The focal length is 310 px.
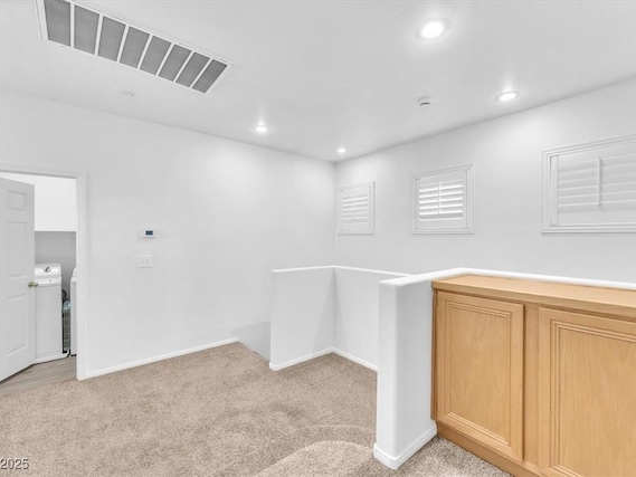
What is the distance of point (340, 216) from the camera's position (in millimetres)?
5010

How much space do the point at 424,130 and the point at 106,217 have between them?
3535mm

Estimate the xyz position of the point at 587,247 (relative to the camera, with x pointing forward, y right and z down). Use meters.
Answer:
(2.60, 2.33, 0.08)

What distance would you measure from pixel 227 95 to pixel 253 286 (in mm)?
2358

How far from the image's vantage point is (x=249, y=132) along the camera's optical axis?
144 inches

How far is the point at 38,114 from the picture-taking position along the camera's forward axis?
109 inches

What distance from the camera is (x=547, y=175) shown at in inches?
111

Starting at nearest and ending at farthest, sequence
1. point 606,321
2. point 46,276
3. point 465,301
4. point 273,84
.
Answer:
point 606,321
point 465,301
point 273,84
point 46,276

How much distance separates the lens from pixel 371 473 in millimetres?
1739

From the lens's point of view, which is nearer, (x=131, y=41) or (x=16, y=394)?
(x=131, y=41)

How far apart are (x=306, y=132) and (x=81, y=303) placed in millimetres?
2930

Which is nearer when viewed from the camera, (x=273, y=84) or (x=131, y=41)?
(x=131, y=41)

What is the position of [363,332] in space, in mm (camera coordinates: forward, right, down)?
(3133, 474, 964)

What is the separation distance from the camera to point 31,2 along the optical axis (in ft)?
5.65

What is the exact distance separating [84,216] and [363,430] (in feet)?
10.2

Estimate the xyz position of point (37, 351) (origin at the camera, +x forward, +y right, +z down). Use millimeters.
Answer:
(3430, -3090, 1246)

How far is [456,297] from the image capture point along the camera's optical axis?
1.85 metres

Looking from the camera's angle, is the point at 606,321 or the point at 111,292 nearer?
the point at 606,321

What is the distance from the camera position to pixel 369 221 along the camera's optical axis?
4.52m

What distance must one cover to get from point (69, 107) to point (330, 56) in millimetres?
2529

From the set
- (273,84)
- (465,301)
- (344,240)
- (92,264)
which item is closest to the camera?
(465,301)

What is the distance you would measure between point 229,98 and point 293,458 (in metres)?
2.86

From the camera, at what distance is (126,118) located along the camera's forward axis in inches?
126
